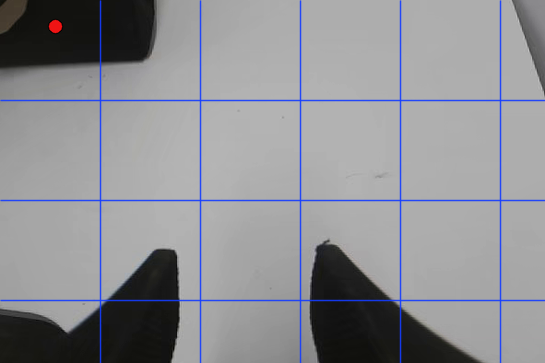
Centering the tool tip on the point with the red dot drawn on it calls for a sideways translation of 0.172m to the left.
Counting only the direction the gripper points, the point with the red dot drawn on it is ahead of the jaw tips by 0.356m.
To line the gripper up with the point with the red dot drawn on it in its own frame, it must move 0.035m up.
